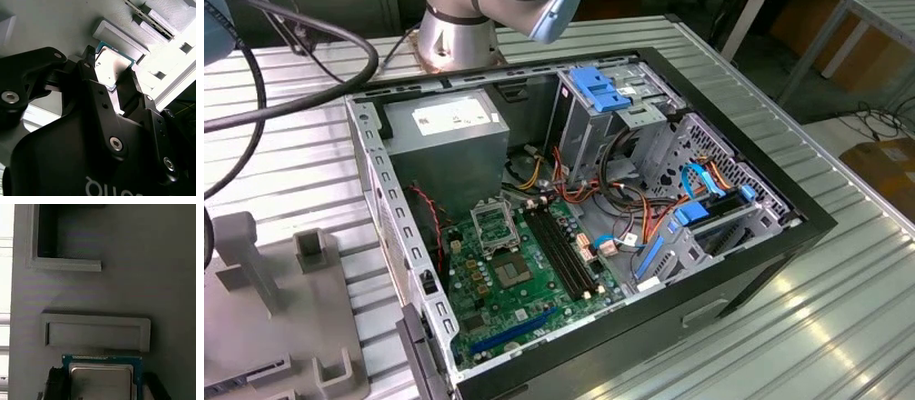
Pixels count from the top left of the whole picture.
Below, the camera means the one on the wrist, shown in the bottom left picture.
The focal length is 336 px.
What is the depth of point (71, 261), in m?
0.146
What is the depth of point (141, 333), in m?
0.173
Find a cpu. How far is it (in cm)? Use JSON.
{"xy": [101, 399], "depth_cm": 15.6}
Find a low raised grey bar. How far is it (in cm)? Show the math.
Pixel: (95, 332)
Opposite edges: (42, 329), (150, 335)
Size in pixels = √((150 - 42)² + (335 - 329)²) = 108 px
Actual size ≈ 5.6 cm
Depth = focal length × actual size / size in pixels = 336 × 5.6 / 108 = 17.4 cm
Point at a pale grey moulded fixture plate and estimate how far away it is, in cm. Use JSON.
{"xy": [183, 315], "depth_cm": 18.4}
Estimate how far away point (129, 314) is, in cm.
18.4
